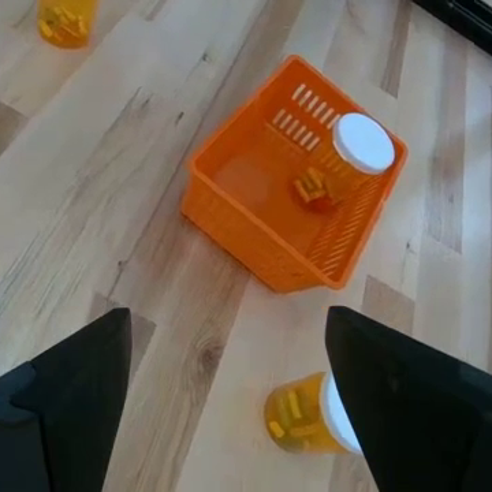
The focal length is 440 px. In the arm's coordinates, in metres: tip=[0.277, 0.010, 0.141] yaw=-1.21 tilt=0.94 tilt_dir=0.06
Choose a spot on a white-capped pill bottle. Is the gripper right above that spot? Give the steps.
White-capped pill bottle: at (362, 145)
Going straight down, the gripper lands at: (104, 422)
Offset right in the image: about 0.136 m
Offset up in the image: about 0.169 m
Image right, in the arm's axes = (cos(yaw), sin(yaw)) = (cos(-1.21), sin(-1.21)) = (0.353, -0.936)
Image up, in the arm's axes = (-sin(yaw), cos(yaw)) = (0.936, 0.353)
Move = offset right * image right + offset up * image up = 0.136 * (0.353, -0.936) + 0.169 * (0.936, 0.353) = (0.206, -0.068) m
Goal = tip + move = (0.277, 0.010) + (0.206, -0.068) = (0.483, -0.058) m
Length of the move = sqrt(0.206^2 + (-0.068)^2) = 0.217 m
Lined up (within 0.02 m)? 0.217 >= 0.02, so no
